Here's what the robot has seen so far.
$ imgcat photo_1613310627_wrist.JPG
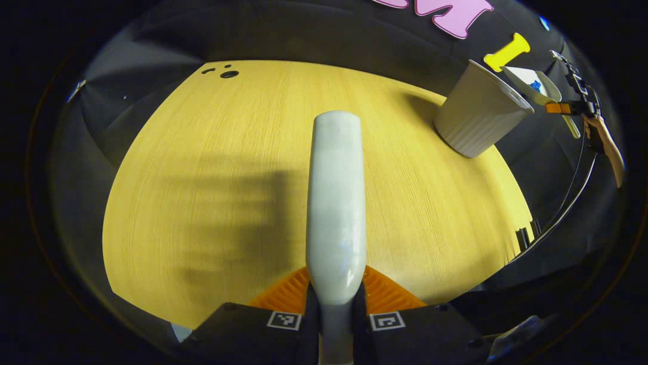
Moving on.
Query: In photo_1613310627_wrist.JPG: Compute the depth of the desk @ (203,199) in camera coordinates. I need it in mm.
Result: 234
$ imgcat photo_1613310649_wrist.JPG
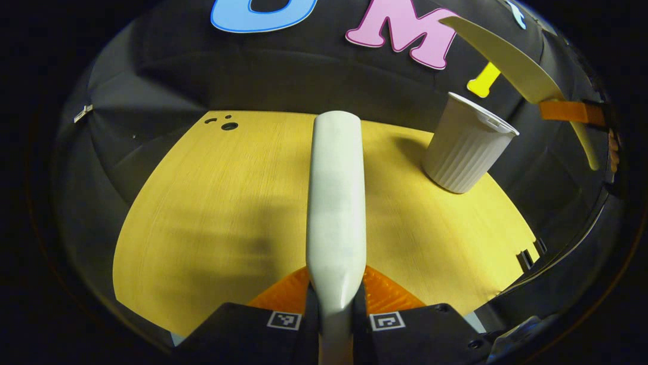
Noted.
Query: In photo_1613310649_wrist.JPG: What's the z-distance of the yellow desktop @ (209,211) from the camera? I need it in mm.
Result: 311
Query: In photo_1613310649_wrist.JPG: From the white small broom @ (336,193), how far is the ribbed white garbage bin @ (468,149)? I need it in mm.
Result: 435
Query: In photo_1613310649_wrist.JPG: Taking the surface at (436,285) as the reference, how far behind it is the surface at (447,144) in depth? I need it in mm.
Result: 163
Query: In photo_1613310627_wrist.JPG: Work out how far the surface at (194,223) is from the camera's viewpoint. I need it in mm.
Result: 213
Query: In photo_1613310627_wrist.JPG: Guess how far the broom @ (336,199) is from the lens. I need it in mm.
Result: 119
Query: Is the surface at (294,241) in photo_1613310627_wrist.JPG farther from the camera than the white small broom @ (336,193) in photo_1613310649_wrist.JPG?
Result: Yes
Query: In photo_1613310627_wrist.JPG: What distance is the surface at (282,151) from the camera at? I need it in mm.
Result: 308
